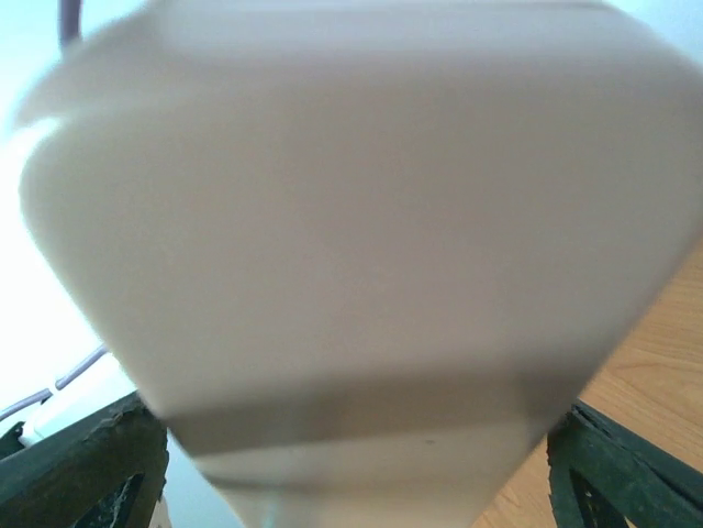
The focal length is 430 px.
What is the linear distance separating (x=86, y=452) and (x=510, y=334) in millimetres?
68

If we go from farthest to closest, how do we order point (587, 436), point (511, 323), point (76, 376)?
point (76, 376) → point (587, 436) → point (511, 323)

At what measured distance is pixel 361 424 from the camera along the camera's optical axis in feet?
0.236

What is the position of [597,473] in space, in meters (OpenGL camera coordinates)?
(0.044, -0.038, -0.076)

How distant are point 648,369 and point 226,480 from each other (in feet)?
1.462

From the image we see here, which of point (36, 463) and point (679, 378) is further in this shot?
point (679, 378)

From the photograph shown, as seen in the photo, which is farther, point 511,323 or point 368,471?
point 368,471

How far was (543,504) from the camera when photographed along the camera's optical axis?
0.401 meters

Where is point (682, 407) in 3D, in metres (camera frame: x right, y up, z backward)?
(0.281, -0.123, -0.360)

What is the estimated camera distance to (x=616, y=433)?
72mm

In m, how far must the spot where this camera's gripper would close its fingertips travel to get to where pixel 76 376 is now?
0.283

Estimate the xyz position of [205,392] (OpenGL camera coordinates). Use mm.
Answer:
(-22, -20, -66)

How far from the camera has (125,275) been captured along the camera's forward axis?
0.048m

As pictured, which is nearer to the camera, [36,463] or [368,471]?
[36,463]

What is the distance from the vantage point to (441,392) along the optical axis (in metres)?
0.066

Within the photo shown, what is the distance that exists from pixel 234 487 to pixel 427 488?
4.3cm

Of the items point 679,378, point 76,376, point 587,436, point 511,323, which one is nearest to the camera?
point 511,323

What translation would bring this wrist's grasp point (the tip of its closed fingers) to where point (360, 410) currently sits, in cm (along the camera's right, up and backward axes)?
(0.0, 0.9, 2.6)

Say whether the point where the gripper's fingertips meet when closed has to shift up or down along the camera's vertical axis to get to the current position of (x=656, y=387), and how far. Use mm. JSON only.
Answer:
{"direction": "down", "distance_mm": 82}

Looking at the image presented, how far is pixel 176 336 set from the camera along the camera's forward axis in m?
0.056

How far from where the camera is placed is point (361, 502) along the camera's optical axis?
99 mm

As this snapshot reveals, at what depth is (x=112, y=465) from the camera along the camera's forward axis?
7.5 cm

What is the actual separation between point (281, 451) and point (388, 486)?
28 millimetres

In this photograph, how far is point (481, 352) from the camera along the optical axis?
0.060 metres

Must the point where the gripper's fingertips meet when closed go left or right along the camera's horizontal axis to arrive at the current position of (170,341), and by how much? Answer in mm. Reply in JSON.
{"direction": "left", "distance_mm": 26}

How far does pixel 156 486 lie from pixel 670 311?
49.6 centimetres
